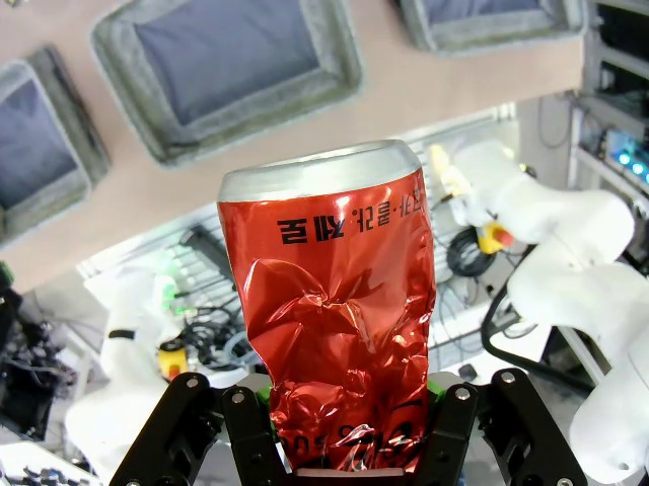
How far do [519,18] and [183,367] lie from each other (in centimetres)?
108.5

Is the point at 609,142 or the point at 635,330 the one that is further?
the point at 609,142

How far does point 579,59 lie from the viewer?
1.651 ft

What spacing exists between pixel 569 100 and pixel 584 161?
0.372 meters

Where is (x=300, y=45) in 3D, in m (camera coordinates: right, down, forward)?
(-0.030, -0.270, 0.437)

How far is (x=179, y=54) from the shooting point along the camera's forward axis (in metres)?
0.411

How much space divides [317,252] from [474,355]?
1.130m

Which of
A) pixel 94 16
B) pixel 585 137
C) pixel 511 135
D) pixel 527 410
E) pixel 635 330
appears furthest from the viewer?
pixel 585 137

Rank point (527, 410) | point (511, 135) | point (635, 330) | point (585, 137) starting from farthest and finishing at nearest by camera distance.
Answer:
point (585, 137) > point (511, 135) > point (635, 330) > point (527, 410)

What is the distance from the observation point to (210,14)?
15.24 inches

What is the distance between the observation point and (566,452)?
7.0 centimetres

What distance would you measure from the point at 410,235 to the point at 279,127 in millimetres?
373

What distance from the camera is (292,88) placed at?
1.553ft

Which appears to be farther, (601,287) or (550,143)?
(550,143)

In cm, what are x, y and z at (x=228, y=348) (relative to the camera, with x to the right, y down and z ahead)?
(-24.8, 25.7, 93.1)

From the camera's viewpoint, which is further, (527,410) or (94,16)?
(94,16)

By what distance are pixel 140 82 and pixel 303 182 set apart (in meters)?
0.449

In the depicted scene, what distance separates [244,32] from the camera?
41.3cm

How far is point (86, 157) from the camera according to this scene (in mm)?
406

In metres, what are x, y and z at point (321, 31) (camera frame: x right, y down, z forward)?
(-0.002, -0.284, 0.426)

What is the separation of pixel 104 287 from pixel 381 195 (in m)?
0.872

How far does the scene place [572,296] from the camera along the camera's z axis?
42.4 cm

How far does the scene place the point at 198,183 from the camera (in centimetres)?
53.5
